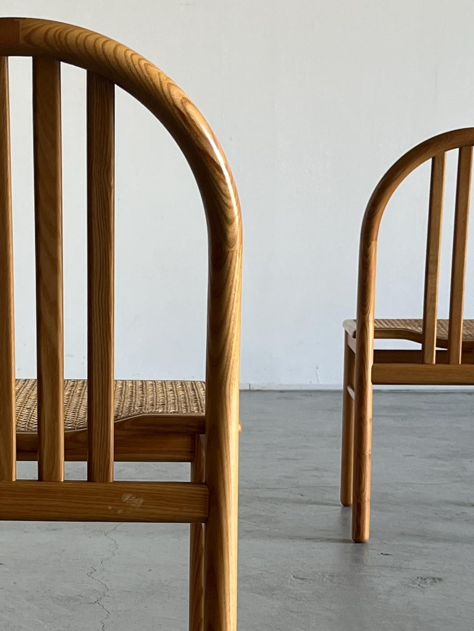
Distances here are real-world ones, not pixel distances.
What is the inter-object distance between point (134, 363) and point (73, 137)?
92 cm

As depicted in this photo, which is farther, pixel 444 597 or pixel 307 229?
pixel 307 229

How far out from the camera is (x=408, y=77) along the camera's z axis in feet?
15.0

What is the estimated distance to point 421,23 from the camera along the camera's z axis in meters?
4.55

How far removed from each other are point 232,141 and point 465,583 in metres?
2.82

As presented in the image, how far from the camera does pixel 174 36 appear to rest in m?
4.48

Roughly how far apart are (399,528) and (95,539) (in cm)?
65

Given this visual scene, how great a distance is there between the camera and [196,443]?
125cm

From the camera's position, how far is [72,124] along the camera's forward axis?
176 inches

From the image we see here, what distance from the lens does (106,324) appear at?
1.14 meters

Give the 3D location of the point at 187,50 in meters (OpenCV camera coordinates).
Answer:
(-0.20, -1.01, 4.48)

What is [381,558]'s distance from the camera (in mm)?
2154

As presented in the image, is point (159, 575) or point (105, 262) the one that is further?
point (159, 575)

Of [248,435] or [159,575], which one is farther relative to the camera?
[248,435]

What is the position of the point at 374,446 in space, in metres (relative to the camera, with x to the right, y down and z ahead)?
(0.41, 0.39, 3.37)

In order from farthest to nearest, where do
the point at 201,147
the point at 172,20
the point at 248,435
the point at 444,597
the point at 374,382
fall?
the point at 172,20 → the point at 248,435 → the point at 374,382 → the point at 444,597 → the point at 201,147

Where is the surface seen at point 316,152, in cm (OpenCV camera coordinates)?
(31, -63, 455)

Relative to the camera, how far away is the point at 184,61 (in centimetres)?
449

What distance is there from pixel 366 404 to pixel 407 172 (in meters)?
0.46

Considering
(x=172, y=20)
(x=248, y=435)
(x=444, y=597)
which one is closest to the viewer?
(x=444, y=597)

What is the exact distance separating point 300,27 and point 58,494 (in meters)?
3.65

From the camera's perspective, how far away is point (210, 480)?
1.13 metres

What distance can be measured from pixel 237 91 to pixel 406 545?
2.64m
